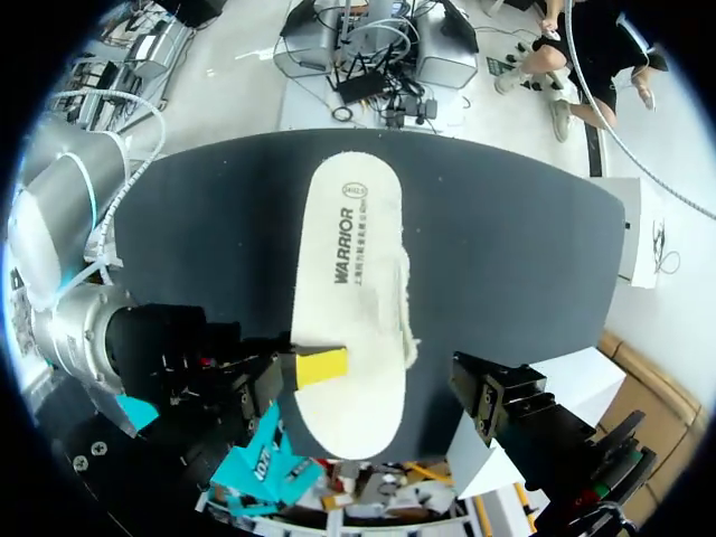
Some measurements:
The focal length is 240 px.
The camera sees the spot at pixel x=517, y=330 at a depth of 35 cm.
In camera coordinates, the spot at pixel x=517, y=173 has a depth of 28 cm.
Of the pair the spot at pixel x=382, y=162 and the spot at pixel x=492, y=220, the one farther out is the spot at pixel x=492, y=220.
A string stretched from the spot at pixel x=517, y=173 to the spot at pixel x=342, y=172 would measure 29 cm.
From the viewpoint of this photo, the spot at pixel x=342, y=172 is 15 cm away.
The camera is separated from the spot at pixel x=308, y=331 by 15 cm.
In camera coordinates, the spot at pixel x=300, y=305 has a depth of 15 cm.
